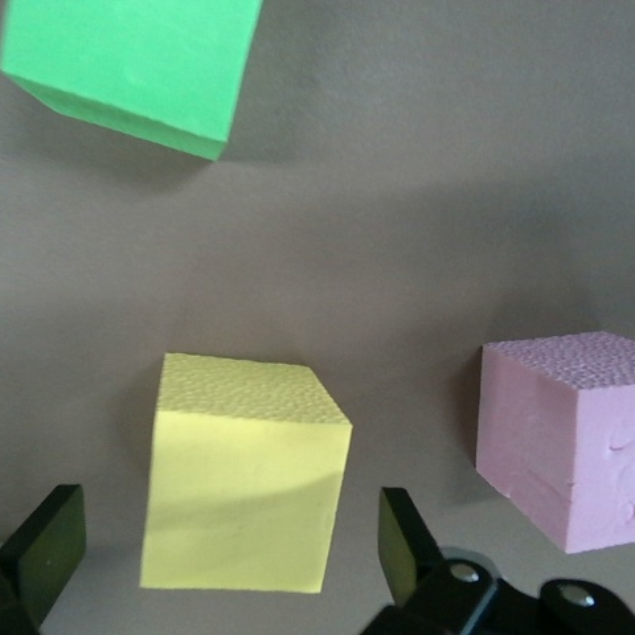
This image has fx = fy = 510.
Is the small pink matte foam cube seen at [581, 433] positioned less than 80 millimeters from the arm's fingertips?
no
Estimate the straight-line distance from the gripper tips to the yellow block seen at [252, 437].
32 millimeters
